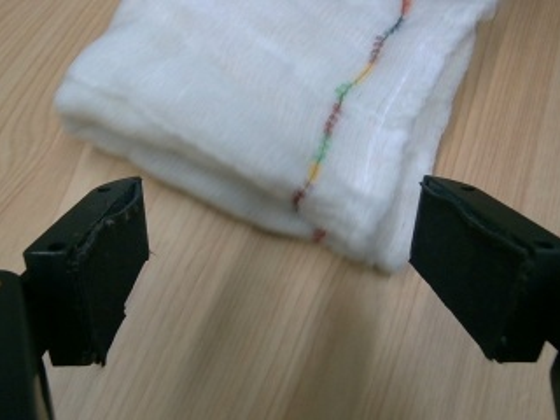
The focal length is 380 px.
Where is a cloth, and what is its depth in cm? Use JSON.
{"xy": [272, 100], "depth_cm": 12.7}
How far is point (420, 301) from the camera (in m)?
0.13
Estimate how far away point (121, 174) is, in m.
0.15
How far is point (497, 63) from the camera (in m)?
0.17
